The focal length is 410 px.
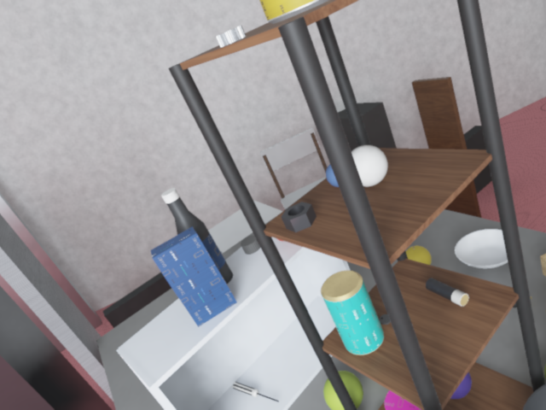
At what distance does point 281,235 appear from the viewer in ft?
1.79

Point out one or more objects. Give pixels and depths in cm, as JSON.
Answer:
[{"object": "bowl", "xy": [482, 248], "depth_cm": 106.8}, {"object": "box", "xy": [193, 276], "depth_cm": 76.4}, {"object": "battery", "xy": [447, 291], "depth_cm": 63.9}]

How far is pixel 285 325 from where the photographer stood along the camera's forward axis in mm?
1114

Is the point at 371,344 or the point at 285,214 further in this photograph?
the point at 371,344

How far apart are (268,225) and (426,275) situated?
0.33 meters

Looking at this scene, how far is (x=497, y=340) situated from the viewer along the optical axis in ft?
2.72

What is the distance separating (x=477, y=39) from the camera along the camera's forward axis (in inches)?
17.45

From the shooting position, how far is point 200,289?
776mm

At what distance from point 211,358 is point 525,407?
0.65 m

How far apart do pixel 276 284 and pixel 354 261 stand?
2.178ft

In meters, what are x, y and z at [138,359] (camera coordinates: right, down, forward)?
(-0.253, 0.291, 0.789)

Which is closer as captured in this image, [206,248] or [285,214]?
[285,214]

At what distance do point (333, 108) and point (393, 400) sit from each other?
1.856 ft

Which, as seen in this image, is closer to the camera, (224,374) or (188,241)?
(188,241)

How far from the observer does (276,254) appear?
1.968 feet

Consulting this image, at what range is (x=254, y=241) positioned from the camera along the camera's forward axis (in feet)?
3.12

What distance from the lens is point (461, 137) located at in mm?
2255

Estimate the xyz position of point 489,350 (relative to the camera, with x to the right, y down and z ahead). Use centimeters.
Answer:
(44.5, 30.0, 81.7)
